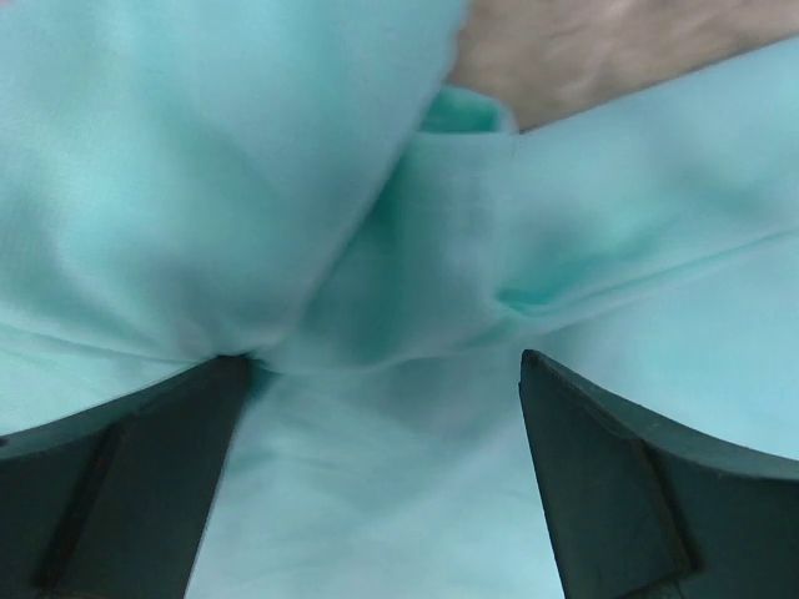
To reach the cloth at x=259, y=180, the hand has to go left.
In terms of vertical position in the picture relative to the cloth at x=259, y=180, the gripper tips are further down.
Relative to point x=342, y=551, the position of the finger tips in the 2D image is higher.
